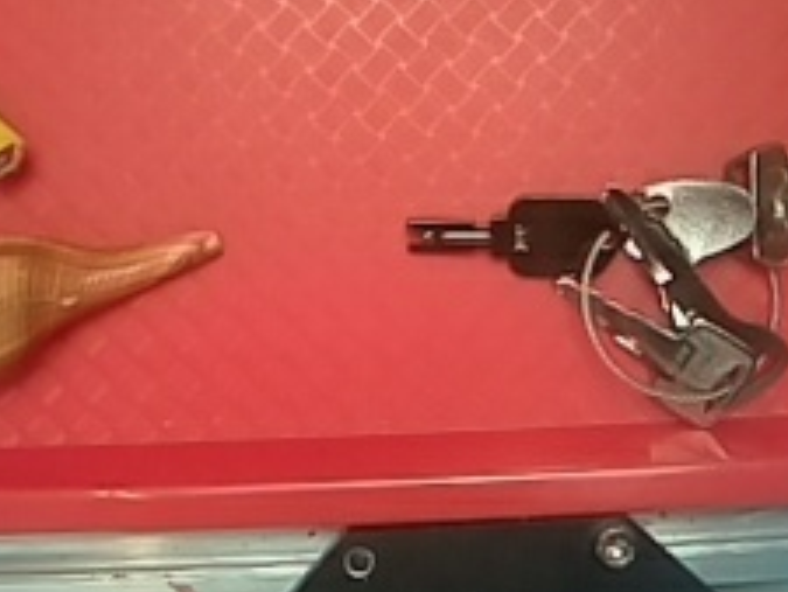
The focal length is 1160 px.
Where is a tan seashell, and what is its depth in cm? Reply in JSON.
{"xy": [26, 299], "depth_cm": 29.6}
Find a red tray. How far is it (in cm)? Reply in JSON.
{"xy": [320, 481], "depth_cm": 28.7}
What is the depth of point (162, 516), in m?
0.288
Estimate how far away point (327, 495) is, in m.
0.286
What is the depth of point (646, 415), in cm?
30.5
